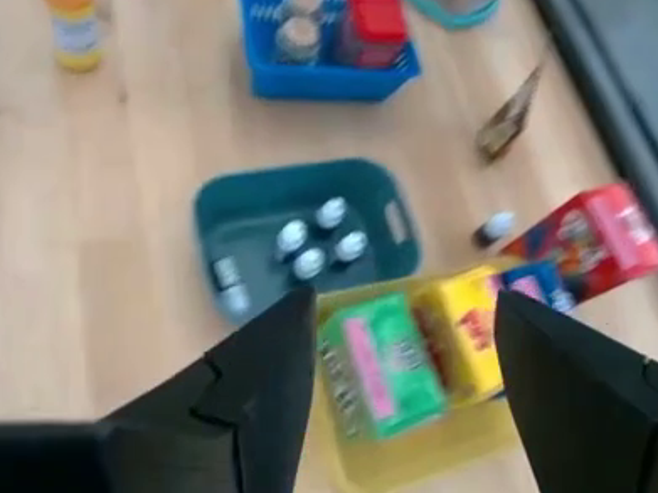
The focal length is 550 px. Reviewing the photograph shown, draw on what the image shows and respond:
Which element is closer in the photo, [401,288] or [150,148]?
[401,288]

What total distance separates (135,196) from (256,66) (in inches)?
5.49

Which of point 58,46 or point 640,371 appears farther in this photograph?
point 58,46

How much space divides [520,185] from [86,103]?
1.300 feet

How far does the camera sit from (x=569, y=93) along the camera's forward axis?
0.600m

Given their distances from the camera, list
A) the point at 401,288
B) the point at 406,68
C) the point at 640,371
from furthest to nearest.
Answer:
the point at 406,68
the point at 401,288
the point at 640,371

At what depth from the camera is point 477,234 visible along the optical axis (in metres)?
0.485

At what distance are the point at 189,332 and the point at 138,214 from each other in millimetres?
98

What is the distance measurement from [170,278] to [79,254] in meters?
0.064

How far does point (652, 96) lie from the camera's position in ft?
6.392

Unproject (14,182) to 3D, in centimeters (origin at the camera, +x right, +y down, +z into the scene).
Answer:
(-22.6, -4.7, 40.5)

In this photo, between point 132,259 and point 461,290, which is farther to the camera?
point 132,259

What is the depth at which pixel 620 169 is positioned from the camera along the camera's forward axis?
1.858 feet

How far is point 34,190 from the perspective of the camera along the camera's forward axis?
15.98 inches

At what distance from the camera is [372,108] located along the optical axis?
517mm

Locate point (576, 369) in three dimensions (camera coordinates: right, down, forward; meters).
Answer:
(0.034, 0.017, 0.074)

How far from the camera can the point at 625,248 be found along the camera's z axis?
0.372 meters

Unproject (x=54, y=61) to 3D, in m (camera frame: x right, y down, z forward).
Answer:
(-0.223, -0.151, 0.450)

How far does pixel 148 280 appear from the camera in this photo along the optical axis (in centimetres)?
40.3

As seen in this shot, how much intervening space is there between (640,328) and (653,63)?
198.0 centimetres

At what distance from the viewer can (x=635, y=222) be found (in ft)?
1.257

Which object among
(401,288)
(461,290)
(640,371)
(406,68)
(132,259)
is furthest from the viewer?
(406,68)

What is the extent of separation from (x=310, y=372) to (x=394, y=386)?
7.96 inches
